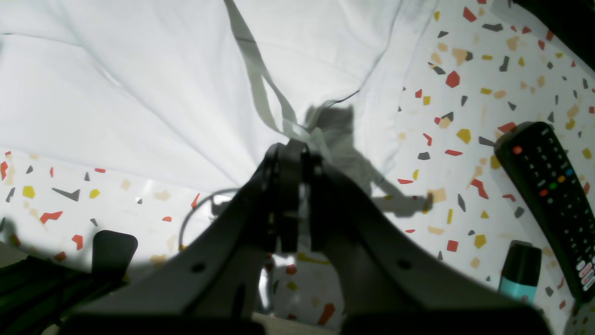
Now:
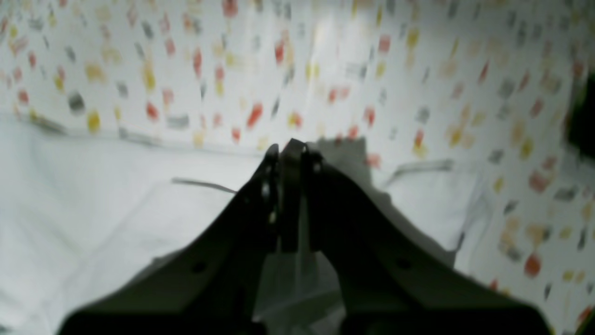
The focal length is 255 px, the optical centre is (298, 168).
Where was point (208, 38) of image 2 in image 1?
out of view
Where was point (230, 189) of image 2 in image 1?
[216, 3]
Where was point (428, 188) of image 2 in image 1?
[383, 17]
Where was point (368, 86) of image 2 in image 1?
out of view
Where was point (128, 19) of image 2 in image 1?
out of view
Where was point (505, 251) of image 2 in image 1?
[434, 71]
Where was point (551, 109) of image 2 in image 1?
out of view
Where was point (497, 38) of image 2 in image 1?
out of view
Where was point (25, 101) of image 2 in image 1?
out of view
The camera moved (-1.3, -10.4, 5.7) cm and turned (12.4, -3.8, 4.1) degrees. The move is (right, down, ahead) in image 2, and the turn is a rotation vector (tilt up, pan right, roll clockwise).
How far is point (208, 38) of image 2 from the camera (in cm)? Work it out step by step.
Same point in image 1: out of view, so can't triangulate
Depth by eye: about 22.3 cm
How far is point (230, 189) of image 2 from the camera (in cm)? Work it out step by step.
Same point in image 1: (216, 3)
Lens distortion: small
Without the rotation = (216, 3) rotated by (-12.4, 3.8, -4.1) degrees = (233, 80)
Parallax in y = 80 - 189 = -109 px
Pixels from centre = 80 - 168 = -88 px
Depth = (focal length * move down - pixels from centre * move ahead) / parallax = (255 * (-10.4) - (-88) * 5.7) / (-109) = (-2652 - (-501.6)) / (-109) = -2150.4 / (-109) = 19.7 cm
